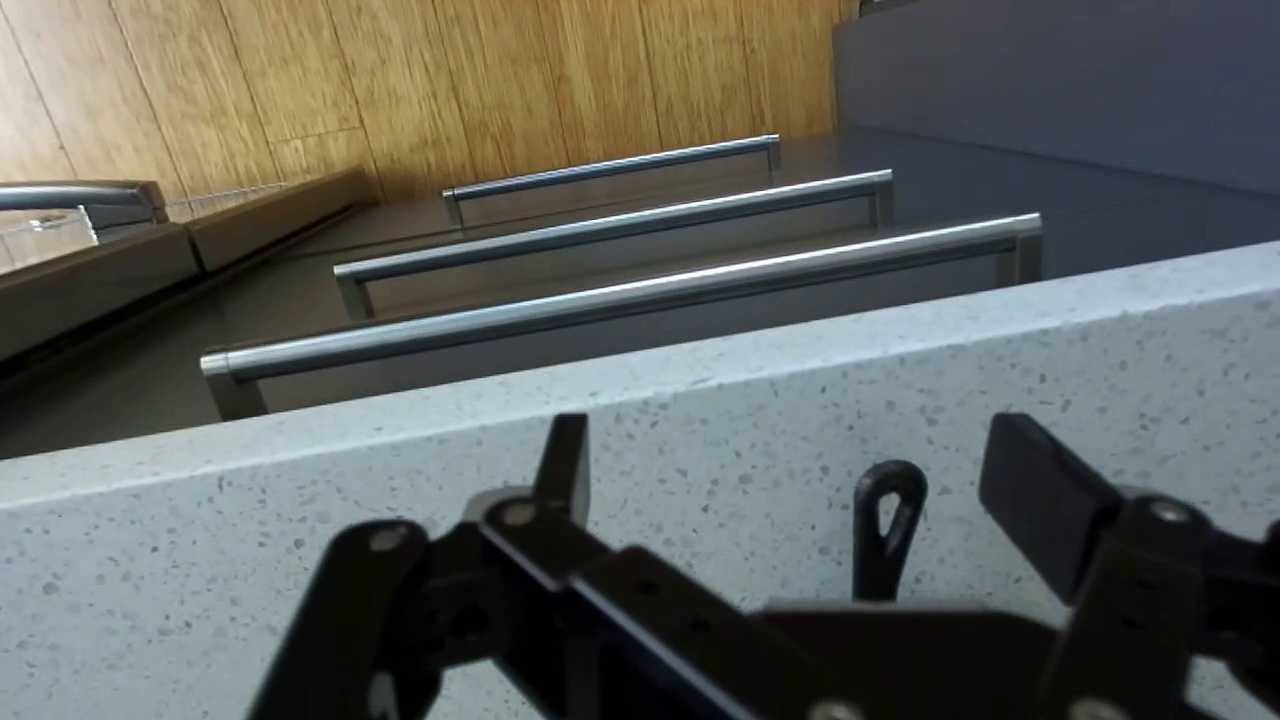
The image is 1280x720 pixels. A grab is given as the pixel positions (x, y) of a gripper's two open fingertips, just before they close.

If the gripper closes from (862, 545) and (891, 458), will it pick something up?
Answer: No

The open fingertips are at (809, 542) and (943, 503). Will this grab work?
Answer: Yes

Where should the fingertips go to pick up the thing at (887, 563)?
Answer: [[821, 584], [929, 439]]

